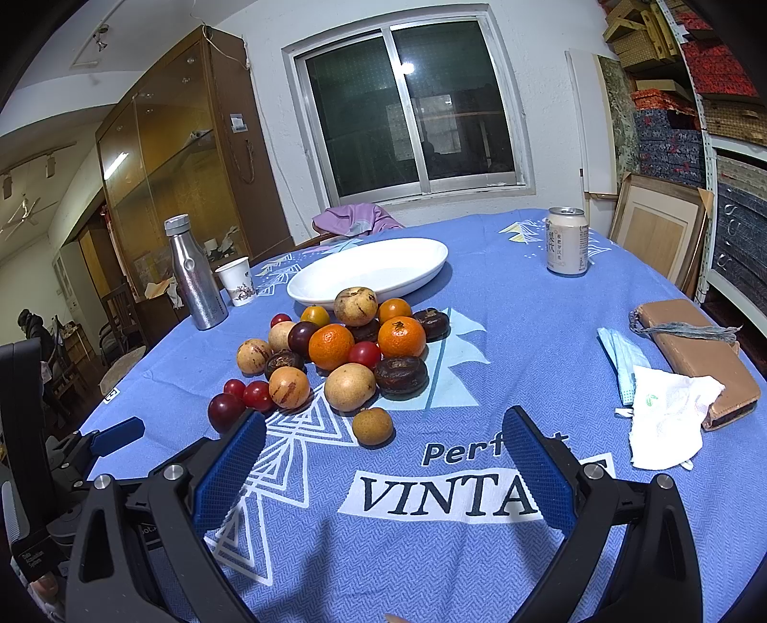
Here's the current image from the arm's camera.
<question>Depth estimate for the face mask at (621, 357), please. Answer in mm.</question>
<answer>183 millimeters</answer>
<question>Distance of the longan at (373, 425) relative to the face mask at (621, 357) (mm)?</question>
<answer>205 millimeters</answer>
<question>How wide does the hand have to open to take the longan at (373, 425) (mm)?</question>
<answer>28 millimeters</answer>
